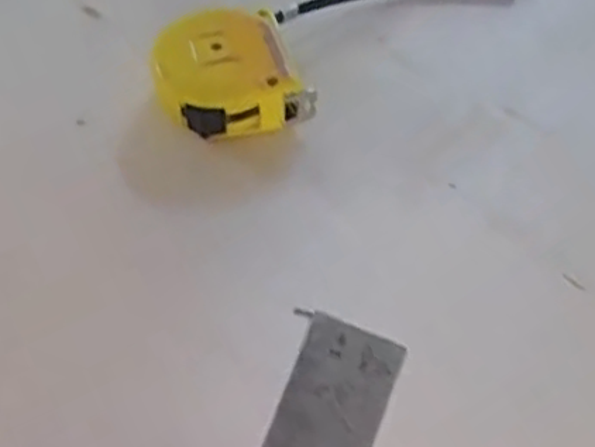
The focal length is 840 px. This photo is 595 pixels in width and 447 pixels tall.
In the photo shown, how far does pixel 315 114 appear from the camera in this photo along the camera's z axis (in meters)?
0.406

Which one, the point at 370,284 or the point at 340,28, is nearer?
the point at 370,284

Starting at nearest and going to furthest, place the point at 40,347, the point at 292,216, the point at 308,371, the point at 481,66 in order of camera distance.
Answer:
the point at 308,371, the point at 40,347, the point at 292,216, the point at 481,66

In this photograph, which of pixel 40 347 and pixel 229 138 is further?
pixel 229 138

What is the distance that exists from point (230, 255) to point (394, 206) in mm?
77

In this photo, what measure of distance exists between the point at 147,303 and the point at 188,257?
28 millimetres

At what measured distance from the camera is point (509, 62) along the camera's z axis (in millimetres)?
432

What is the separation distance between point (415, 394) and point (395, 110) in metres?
0.149

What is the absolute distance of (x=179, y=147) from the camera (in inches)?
15.71

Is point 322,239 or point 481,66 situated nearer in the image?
point 322,239

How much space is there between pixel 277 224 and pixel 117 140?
8.9 cm

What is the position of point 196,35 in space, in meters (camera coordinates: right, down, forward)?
(-0.047, -0.088, 0.398)

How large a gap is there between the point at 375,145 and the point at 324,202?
0.039 m

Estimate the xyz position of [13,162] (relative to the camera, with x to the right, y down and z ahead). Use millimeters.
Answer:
(-133, -28, 396)

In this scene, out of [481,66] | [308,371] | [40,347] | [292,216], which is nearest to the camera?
[308,371]

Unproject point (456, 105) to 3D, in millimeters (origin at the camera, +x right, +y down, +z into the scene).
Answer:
(77, -58, 413)

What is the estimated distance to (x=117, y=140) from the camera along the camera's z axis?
1.334 ft

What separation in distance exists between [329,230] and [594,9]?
8.87 inches

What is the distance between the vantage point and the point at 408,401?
32.3cm

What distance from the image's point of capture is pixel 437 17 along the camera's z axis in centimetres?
45.7

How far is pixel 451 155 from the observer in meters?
0.397

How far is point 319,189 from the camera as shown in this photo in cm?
39.2

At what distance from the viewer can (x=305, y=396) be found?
21.3 centimetres
